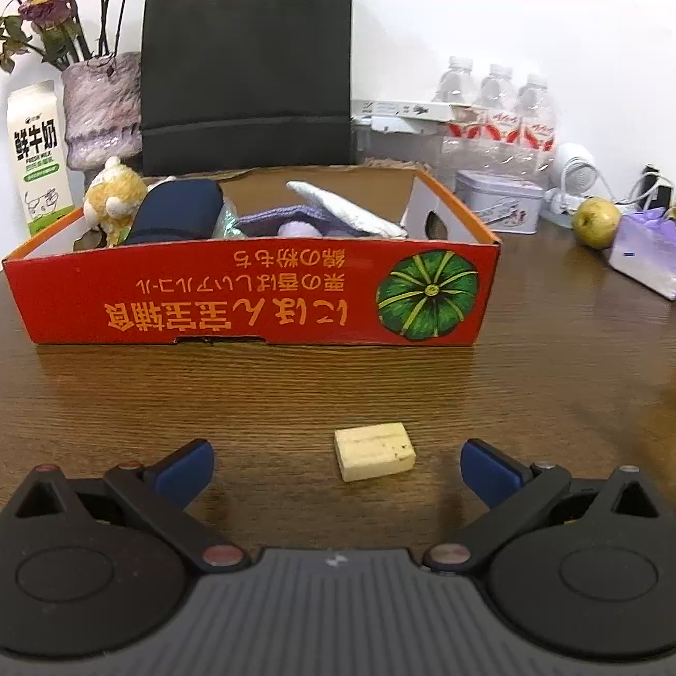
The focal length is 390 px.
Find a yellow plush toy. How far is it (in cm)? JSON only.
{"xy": [115, 193], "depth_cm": 26.4}
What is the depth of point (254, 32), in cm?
31.6
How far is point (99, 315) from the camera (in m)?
0.215
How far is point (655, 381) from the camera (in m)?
0.208
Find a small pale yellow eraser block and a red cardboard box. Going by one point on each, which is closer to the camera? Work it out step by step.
Small pale yellow eraser block: at (369, 451), depth ~ 15.6 cm
Red cardboard box: at (418, 289), depth ~ 20.9 cm
Compare the depths: 15.6 < 20.9
Closer: small pale yellow eraser block
